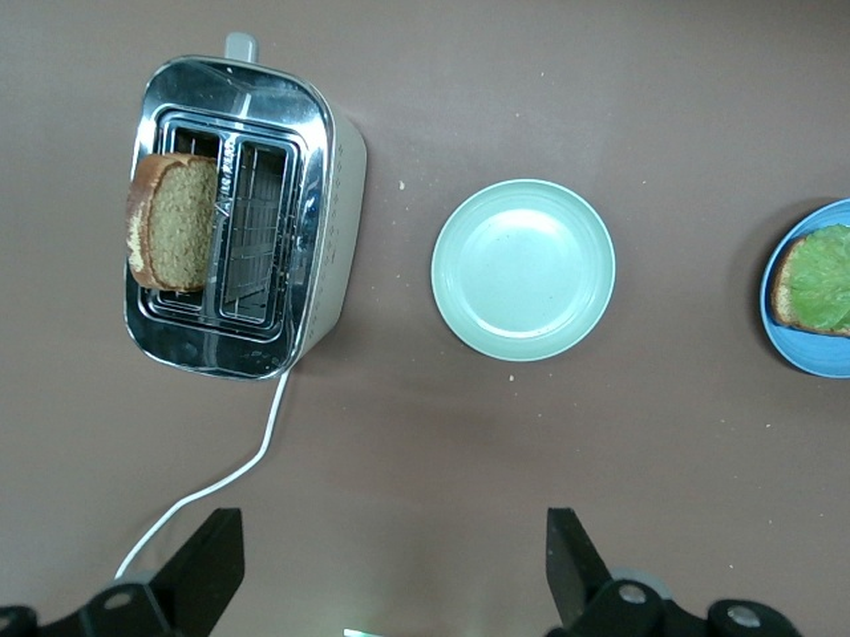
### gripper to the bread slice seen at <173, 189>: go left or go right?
Left.

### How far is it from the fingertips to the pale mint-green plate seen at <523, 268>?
About 17.4 inches.

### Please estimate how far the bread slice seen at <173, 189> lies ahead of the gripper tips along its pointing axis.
About 8.6 inches.

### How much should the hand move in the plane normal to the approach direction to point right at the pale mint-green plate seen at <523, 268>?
Right by 4.5 inches, then up by 3.4 inches.

